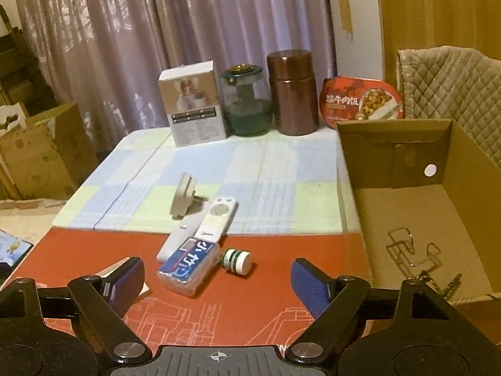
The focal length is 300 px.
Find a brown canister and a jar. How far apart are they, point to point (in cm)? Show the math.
Brown canister: at (291, 77), depth ≈ 63.7 cm
Jar: at (246, 93), depth ≈ 69.1 cm
Difference across the image ≈ 10.1 cm
Depth difference = 69.1 − 63.7 = 5.4 cm
Total distance = √(difference across the image² + depth difference²) = √(10.1² + 5.4²) = 11.5 cm
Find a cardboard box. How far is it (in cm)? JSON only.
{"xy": [48, 157], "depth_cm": 121.1}
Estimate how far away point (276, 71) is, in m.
0.649
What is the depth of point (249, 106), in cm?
70.6
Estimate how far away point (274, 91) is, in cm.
68.2
